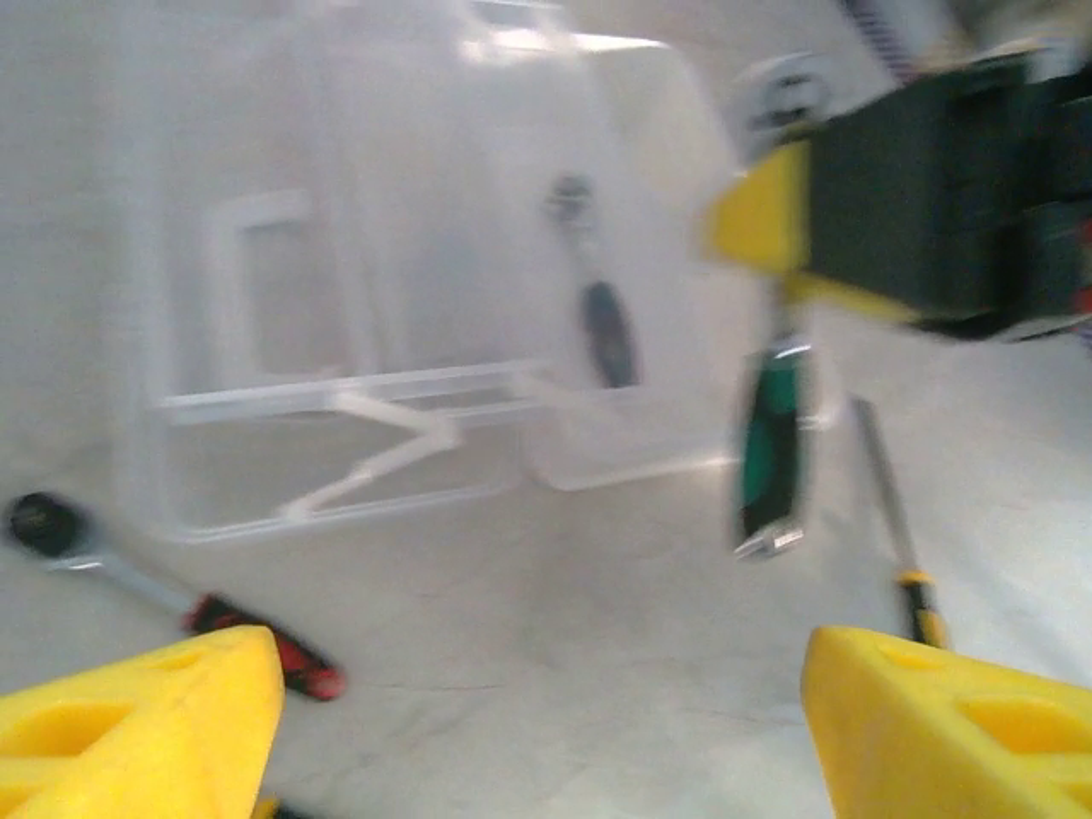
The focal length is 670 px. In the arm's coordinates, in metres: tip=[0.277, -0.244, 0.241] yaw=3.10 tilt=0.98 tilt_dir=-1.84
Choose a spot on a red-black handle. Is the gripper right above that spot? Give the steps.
Red-black handle: at (313, 674)
Spot straight below the gripper: (372, 735)
Gap right in the picture ≈ -0.027 m
Gap up in the picture ≈ 0.021 m
Picture right, in the arm's axes = (cos(yaw), sin(yaw)) = (cos(3.10), sin(3.10)) = (-0.999, 0.042)
Picture up, in the arm's axes = (-sin(yaw), cos(yaw)) = (-0.042, -0.999)
Move = gap right · picture right + gap up · picture up = -0.027 · (-0.999, 0.042) + 0.021 · (-0.042, -0.999) = (0.026, -0.022) m
Target = tip + move = (0.277, -0.244) + (0.026, -0.022) = (0.303, -0.266) m
Distance to move = √(0.026² + (-0.022)²) = 0.034 m
Lined up (within 0.02 m)? 0.034 ≥ 0.02, so no
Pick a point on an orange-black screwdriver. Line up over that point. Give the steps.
Orange-black screwdriver: at (915, 584)
Spot straight below the gripper: (372, 735)
Gap right in the picture ≈ 0.296 m
Gap up in the picture ≈ 0.078 m
Picture right, in the arm's axes = (cos(yaw), sin(yaw)) = (cos(3.10), sin(3.10)) = (-0.999, 0.042)
Picture up, in the arm's axes = (-sin(yaw), cos(yaw)) = (-0.042, -0.999)
Move = gap right · picture right + gap up · picture up = 0.296 · (-0.999, 0.042) + 0.078 · (-0.042, -0.999) = (-0.299, -0.065) m
Target = tip + move = (0.277, -0.244) + (-0.299, -0.065) = (-0.022, -0.309) m
Distance to move = √((-0.299)² + (-0.065)²) = 0.306 m
Already lined up (within 0.02 m)? 0.306 ≥ 0.02, so no
